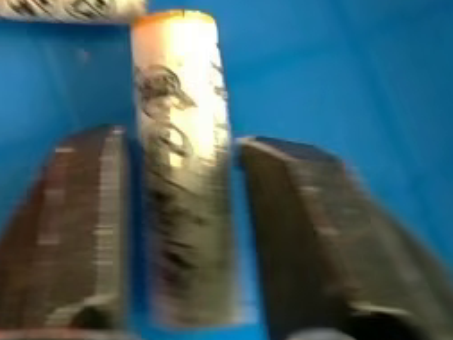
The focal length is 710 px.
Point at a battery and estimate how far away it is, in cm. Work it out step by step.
Location: (179, 79)
Edges: (174, 11), (200, 327)
Apparent size = sqrt((200 - 174)^2 + (327 - 11)^2) = 317 px
True size: about 4.8 cm
Depth = focal length * true size / apparent size = 710 * 4.8 / 317 = 10.8 cm
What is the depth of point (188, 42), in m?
0.11
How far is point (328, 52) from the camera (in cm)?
12.5
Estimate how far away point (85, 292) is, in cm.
6.8
